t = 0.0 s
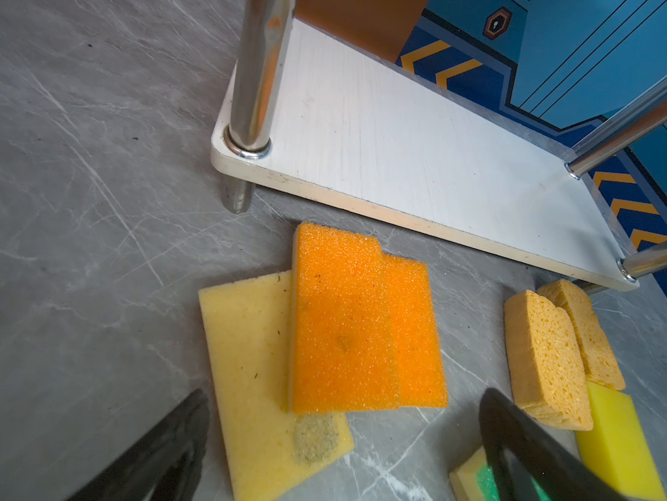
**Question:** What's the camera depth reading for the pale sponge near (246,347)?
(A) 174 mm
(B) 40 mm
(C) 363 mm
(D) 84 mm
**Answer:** (A) 174 mm

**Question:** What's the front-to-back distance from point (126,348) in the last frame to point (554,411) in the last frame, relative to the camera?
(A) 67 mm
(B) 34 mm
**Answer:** (A) 67 mm

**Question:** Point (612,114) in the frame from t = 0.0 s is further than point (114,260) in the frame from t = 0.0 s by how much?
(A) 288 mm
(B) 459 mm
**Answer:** (B) 459 mm

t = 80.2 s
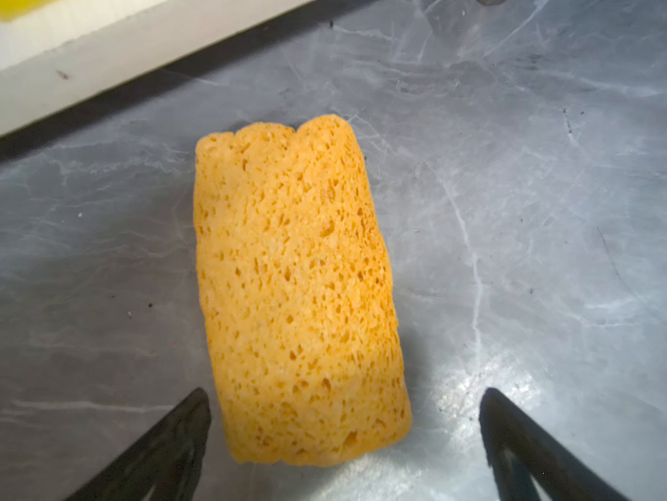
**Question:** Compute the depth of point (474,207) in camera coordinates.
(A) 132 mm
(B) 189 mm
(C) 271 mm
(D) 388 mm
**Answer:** (A) 132 mm

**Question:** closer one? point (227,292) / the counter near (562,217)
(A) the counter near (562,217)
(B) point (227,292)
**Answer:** (B) point (227,292)

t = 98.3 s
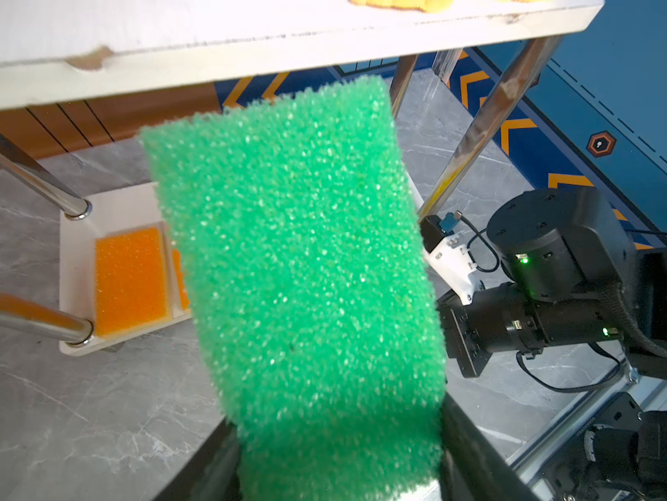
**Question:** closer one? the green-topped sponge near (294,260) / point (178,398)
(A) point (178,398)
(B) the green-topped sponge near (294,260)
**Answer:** (B) the green-topped sponge near (294,260)

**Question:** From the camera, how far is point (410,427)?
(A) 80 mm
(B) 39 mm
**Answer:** (A) 80 mm

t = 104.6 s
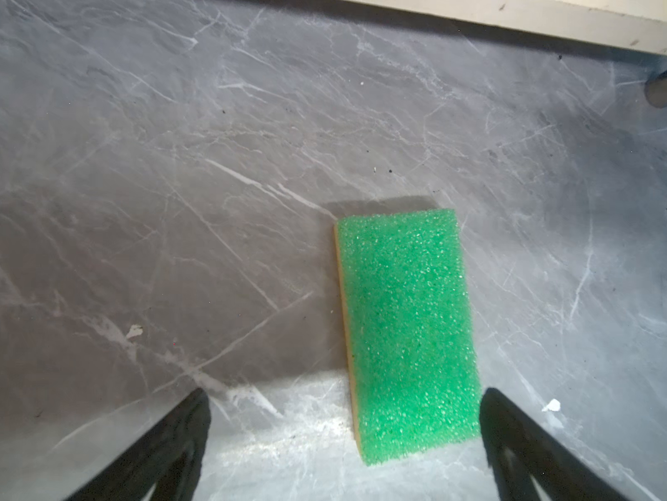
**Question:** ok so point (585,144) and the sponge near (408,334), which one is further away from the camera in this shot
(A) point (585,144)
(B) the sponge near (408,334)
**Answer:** (A) point (585,144)

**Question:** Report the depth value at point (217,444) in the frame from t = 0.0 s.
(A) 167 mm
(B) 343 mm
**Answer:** (A) 167 mm

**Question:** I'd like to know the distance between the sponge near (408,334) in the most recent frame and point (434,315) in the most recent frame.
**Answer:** 17 mm

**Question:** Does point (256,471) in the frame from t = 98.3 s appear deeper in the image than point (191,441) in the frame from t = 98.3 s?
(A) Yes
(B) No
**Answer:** (B) No

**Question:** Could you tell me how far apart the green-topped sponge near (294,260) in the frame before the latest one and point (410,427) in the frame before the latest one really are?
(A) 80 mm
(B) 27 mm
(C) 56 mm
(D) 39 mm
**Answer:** (C) 56 mm

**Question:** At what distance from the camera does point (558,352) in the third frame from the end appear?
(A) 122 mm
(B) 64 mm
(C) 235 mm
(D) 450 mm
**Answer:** (A) 122 mm

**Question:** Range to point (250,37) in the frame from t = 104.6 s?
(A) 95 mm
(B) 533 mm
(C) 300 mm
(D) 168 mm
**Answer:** (D) 168 mm

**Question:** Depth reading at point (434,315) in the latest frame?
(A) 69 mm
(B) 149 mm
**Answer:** (B) 149 mm

